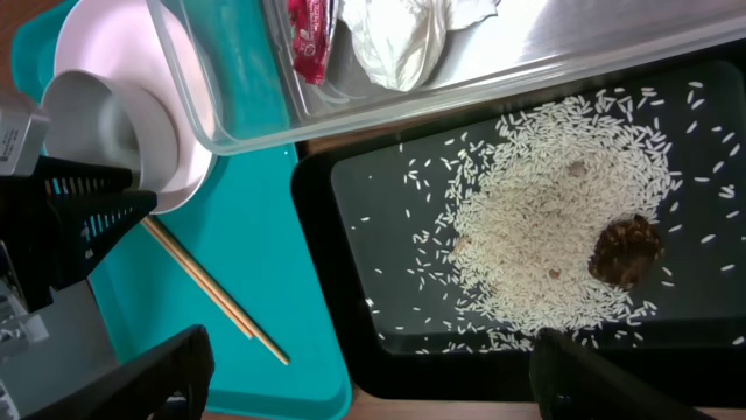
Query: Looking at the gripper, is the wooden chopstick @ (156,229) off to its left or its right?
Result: Left
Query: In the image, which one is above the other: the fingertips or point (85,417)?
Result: The fingertips
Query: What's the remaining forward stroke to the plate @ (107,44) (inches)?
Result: About 11.4 inches
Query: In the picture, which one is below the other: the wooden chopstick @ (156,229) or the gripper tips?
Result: The gripper tips
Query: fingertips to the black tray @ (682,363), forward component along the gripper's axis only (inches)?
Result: About 3.9 inches
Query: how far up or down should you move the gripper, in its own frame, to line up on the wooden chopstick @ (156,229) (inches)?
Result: Down 4.0 inches
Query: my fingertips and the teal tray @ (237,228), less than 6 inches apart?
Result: No
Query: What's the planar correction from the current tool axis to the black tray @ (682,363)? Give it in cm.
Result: Right 19.1 centimetres, down 11.1 centimetres
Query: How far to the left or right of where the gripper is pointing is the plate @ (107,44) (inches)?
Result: Left 9.3 inches
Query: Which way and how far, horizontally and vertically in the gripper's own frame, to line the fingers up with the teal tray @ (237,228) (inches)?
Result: Left 4.7 inches, down 3.4 inches
